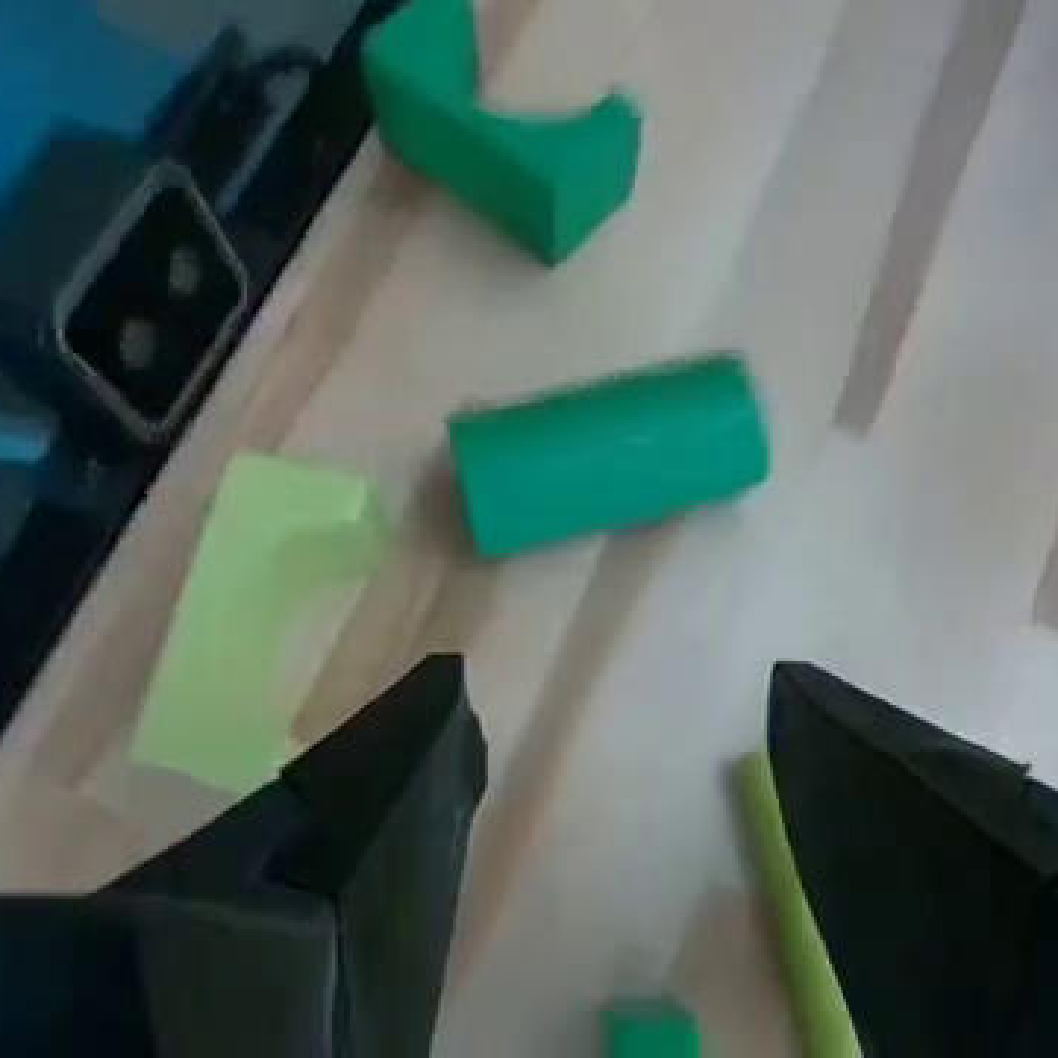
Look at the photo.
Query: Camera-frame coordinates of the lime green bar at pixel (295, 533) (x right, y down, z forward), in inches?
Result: (-1.7, 0.0, 7.0)
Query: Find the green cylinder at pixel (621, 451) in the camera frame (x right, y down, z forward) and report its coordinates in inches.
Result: (0.7, -0.6, 7.2)
